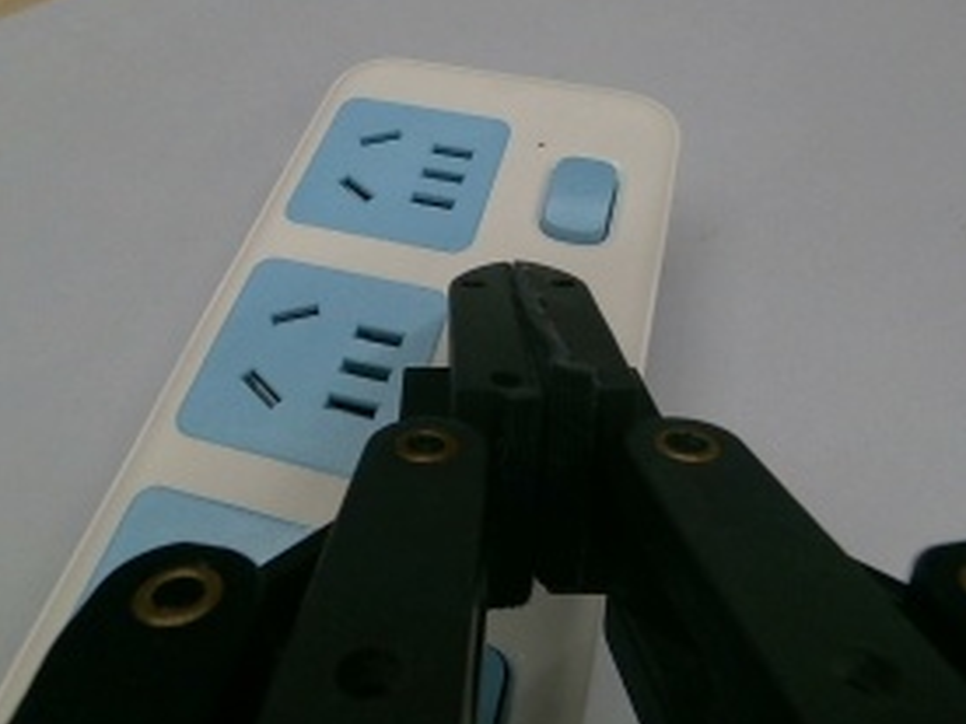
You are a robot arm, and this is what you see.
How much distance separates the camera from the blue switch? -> I'd estimate 13.0 centimeters.
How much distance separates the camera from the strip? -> I'd estimate 12.5 centimeters.
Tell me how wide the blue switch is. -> Just about 1.1 centimeters.
